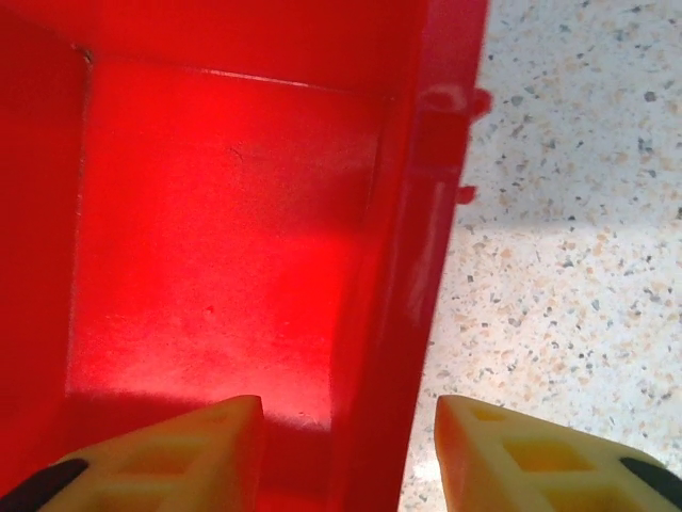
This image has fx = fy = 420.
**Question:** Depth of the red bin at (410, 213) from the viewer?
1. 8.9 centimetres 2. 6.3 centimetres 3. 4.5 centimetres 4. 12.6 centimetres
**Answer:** 2. 6.3 centimetres

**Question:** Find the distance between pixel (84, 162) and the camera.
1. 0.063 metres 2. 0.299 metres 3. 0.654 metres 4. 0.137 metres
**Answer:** 4. 0.137 metres

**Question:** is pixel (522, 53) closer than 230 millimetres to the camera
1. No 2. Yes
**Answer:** 2. Yes

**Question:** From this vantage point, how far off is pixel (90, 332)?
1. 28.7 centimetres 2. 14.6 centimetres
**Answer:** 2. 14.6 centimetres

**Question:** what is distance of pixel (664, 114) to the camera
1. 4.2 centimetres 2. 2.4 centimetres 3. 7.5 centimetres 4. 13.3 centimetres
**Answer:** 4. 13.3 centimetres

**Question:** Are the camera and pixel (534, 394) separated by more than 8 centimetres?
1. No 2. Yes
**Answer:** 2. Yes

